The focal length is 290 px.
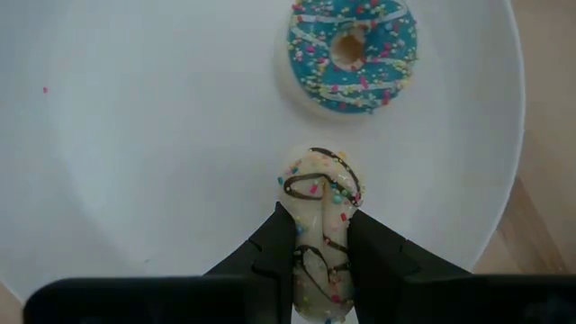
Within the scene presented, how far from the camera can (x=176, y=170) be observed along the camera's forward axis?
4.43 inches

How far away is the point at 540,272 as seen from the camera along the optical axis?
0.477ft

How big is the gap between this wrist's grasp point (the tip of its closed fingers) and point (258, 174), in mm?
27

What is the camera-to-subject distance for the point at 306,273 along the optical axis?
83 millimetres

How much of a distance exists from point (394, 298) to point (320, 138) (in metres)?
0.06

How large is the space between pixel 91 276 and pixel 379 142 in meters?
0.12

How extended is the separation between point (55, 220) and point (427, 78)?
5.81 inches

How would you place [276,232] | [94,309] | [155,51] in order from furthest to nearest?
[155,51] → [276,232] → [94,309]

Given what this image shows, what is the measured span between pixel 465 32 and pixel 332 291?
100 millimetres

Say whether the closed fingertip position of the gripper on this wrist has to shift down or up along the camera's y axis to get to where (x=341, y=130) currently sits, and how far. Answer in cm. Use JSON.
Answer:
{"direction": "up", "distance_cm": 3.1}

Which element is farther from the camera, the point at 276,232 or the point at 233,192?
the point at 233,192

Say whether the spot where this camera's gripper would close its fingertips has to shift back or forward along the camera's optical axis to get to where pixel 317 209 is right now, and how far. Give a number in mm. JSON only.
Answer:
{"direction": "back", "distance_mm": 21}

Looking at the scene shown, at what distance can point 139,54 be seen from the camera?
0.10 m

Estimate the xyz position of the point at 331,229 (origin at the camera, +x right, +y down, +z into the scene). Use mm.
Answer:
(13, 19, 86)

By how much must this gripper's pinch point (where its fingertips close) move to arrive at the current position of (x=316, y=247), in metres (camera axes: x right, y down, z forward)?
(-0.003, 0.006, -0.024)

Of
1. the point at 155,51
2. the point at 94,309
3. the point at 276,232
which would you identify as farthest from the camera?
the point at 155,51

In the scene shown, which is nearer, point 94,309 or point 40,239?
point 94,309

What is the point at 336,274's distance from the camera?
3.26 inches

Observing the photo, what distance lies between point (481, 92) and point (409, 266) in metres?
0.08

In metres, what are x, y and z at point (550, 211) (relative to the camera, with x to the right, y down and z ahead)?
(0.126, 0.023, 0.139)

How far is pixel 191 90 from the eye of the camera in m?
0.11

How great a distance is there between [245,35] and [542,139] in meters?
0.14

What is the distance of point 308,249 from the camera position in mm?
84

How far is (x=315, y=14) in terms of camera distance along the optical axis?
3.79 inches

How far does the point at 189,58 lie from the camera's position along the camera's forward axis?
10.5 cm

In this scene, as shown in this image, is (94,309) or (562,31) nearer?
(94,309)

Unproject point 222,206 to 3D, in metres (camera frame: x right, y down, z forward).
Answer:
(-0.026, 0.017, 0.116)
